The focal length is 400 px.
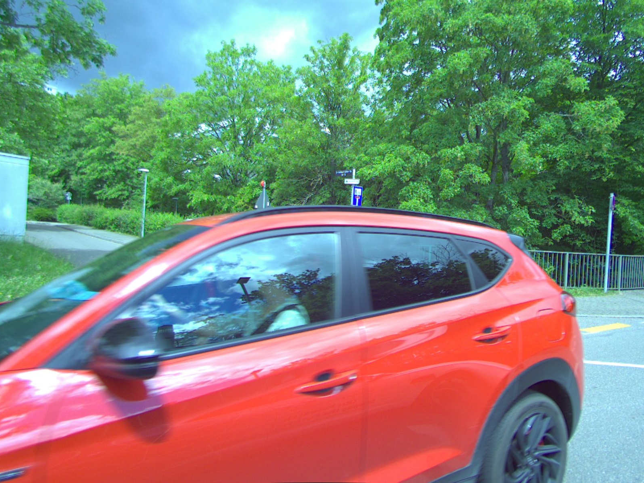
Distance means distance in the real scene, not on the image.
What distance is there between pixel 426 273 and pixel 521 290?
71 centimetres

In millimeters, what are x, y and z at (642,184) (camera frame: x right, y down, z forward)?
(12440, -2110, 15342)

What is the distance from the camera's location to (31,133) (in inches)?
955

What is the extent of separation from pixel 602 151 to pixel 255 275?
50.8 feet

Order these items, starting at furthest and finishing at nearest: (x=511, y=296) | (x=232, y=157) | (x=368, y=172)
(x=232, y=157)
(x=368, y=172)
(x=511, y=296)

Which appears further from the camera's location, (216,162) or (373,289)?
(216,162)

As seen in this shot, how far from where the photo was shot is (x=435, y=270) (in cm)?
201

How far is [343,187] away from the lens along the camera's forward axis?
22.7 metres

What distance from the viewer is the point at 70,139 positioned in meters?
48.6

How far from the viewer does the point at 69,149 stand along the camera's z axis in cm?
4828

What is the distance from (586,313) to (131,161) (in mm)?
57341

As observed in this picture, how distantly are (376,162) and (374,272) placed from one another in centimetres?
1278

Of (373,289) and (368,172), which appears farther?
(368,172)

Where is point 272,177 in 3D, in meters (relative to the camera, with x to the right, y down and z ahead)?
(-3.37, -4.15, 26.91)

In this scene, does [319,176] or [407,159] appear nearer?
[407,159]

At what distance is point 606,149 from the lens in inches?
538

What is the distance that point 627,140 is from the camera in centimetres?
1331

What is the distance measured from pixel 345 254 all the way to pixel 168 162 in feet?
118

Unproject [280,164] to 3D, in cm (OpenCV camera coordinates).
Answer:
(-249, -442, 2378)

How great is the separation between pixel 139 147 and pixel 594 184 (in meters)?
37.0

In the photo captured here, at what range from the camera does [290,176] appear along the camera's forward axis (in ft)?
83.4

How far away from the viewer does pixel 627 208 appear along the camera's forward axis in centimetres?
1404

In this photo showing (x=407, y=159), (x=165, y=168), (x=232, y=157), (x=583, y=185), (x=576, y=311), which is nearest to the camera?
(x=576, y=311)
